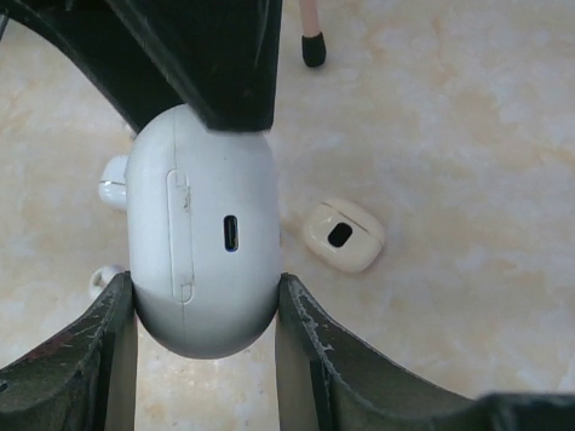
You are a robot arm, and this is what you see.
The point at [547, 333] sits 36.7cm from the camera.
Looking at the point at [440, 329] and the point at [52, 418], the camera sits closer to the point at [52, 418].
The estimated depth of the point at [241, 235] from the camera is 12.7cm.
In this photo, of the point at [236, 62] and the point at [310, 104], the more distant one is the point at [310, 104].
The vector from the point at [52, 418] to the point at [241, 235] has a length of 7.5cm.
